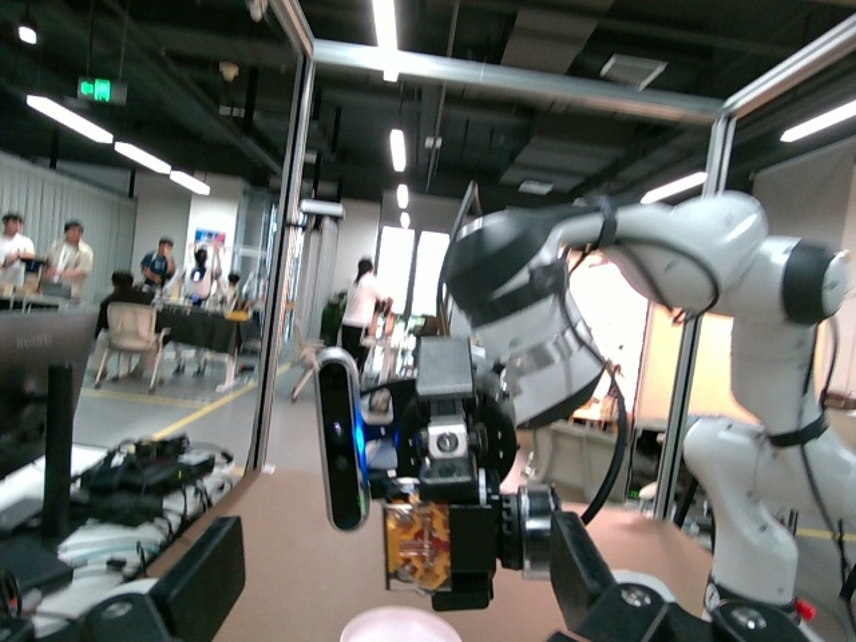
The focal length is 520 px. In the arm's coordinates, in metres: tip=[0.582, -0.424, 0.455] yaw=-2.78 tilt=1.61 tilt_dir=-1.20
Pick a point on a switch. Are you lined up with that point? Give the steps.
Switch: at (425, 546)
Going straight down, the gripper lands: below the image
Offset right in the image ≈ 0.012 m
Offset up in the image ≈ 0.065 m
Image right, in the arm's axes = (cos(yaw), sin(yaw)) = (cos(-2.78), sin(-2.78)) = (-0.935, -0.354)
Image up, in the arm's axes = (-sin(yaw), cos(yaw)) = (0.354, -0.935)
Move = offset right × image right + offset up × image up = 0.012 × (-0.935, -0.354) + 0.065 × (0.354, -0.935) = (0.012, -0.065) m
Target = tip + move = (0.582, -0.424) + (0.012, -0.065) = (0.594, -0.489) m
Length of the move = √(0.012² + (-0.065)²) = 0.066 m
Lined up (within 0.02 m)? 0.066 ≥ 0.02, so no
